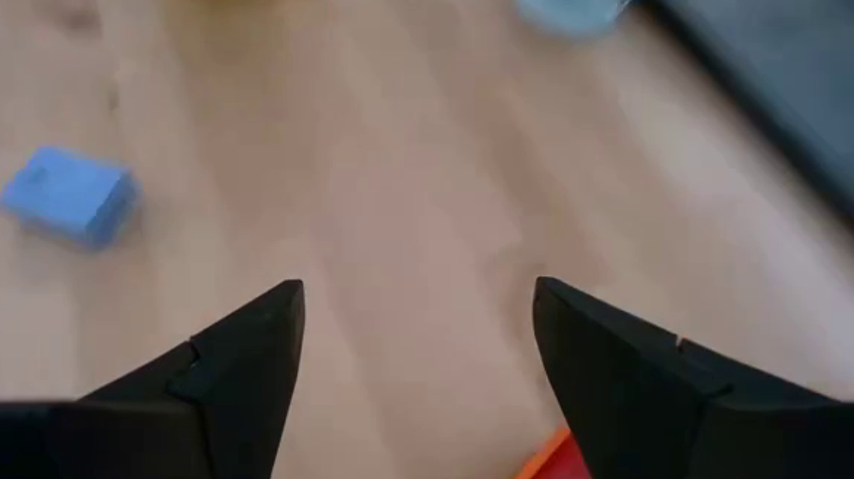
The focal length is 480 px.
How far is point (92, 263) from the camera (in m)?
0.284
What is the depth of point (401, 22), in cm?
41.3
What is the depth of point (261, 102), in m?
0.355
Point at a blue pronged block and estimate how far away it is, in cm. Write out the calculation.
Location: (70, 194)
Endpoints: (55, 230), (83, 157)
Span in the image = sqrt((83 - 55)^2 + (230 - 157)^2) = 78 px
Actual span ≈ 4.5 cm
Depth = focal length * actual span / span in the image = 480 * 4.5 / 78 = 27.7 cm
